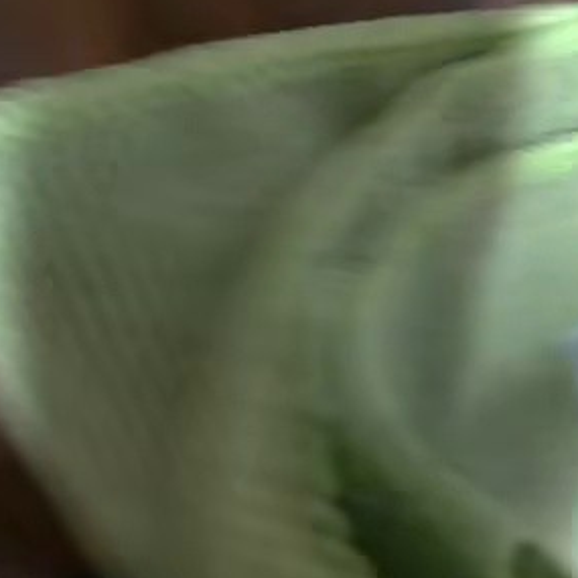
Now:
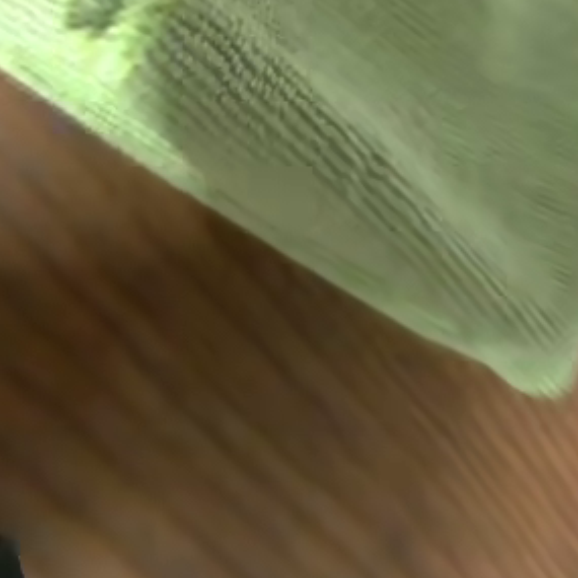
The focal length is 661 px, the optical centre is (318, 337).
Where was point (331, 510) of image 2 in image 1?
out of view
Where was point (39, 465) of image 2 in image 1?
out of view
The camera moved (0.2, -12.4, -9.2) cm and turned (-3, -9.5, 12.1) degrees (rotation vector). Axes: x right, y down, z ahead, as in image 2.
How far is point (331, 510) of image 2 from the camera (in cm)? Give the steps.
In image 1: out of view, so can't triangulate
Depth by eye ~ 17.3 cm
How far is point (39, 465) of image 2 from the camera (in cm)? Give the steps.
In image 1: out of view, so can't triangulate
Depth by eye ~ 13.5 cm
